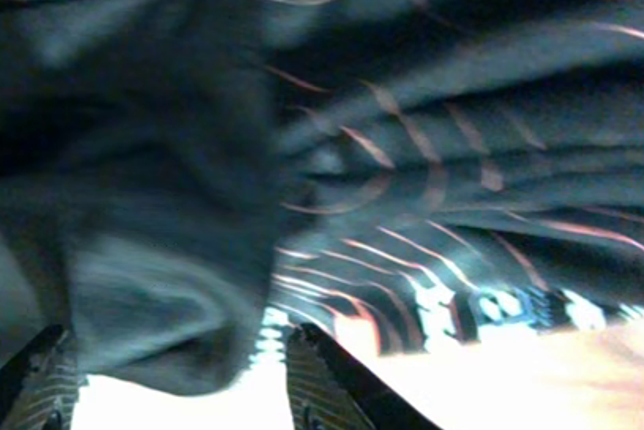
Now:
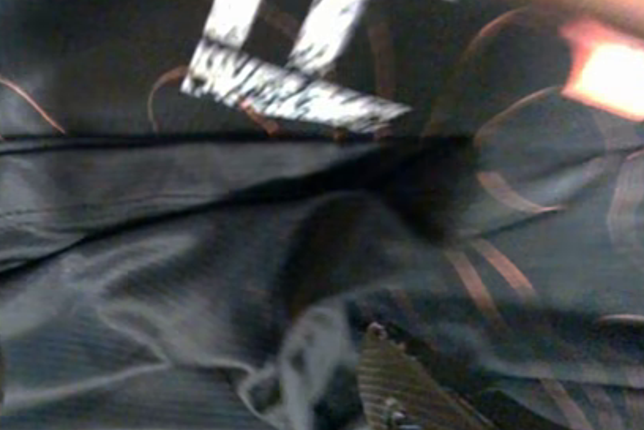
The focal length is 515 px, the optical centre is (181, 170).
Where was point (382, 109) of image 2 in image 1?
out of view
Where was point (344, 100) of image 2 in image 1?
out of view
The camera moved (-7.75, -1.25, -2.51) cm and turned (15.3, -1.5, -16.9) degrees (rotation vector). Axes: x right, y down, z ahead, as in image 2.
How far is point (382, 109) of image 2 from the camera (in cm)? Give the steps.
Match in image 1: out of view, so can't triangulate
Depth ≈ 14.2 cm
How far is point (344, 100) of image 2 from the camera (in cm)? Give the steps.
Match in image 1: out of view, so can't triangulate
Depth ≈ 14.1 cm
